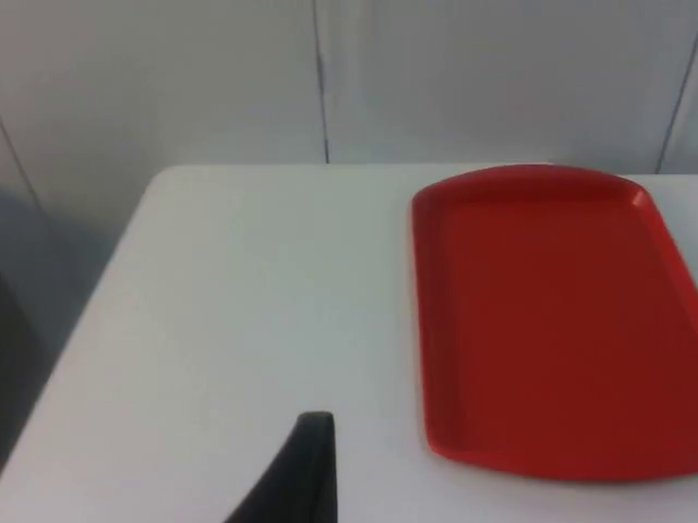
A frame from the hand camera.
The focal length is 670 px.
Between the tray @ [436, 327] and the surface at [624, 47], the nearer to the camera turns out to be the tray @ [436, 327].
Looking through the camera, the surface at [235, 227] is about 73cm away.
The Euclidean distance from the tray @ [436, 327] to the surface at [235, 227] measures 26cm.
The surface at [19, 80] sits 76cm from the camera.
